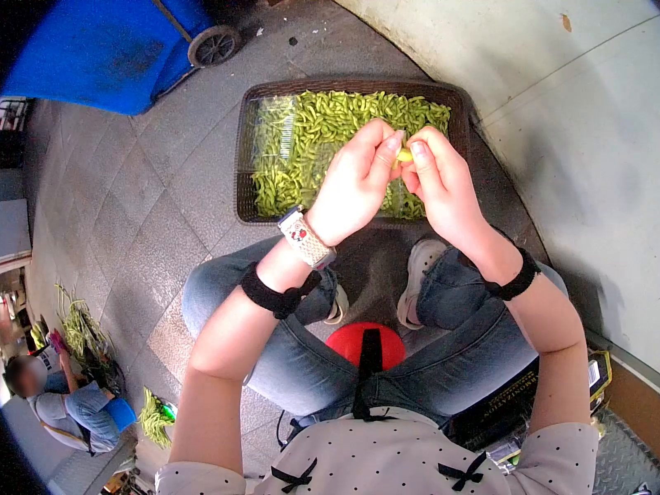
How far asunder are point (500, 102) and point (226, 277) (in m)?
0.70

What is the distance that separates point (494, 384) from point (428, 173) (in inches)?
15.20

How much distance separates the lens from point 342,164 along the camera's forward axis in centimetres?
19.1

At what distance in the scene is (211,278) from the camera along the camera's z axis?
28.4cm

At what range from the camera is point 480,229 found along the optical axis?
0.655 feet

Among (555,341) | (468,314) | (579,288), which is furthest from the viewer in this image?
(579,288)

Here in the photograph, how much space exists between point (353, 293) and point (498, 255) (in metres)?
0.56

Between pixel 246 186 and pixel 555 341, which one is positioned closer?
pixel 555 341

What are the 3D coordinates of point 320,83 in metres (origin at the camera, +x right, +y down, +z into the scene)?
(-0.038, -0.450, 0.590)

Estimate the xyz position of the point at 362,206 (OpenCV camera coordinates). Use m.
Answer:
(0.025, -0.032, 0.196)

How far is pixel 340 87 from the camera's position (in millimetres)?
591

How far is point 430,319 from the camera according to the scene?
53.7cm

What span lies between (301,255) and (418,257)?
0.51m

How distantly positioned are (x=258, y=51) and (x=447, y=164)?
874mm

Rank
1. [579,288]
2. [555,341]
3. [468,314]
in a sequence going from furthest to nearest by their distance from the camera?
[579,288]
[468,314]
[555,341]

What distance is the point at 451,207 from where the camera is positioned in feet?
0.63

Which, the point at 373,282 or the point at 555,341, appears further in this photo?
the point at 373,282

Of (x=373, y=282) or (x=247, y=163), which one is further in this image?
(x=373, y=282)

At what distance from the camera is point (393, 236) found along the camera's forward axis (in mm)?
700

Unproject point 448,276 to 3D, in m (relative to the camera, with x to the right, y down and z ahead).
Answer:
(0.270, 0.066, 0.534)

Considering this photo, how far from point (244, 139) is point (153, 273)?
2.132ft

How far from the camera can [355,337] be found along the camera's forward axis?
2.323 ft

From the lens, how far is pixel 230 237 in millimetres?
762
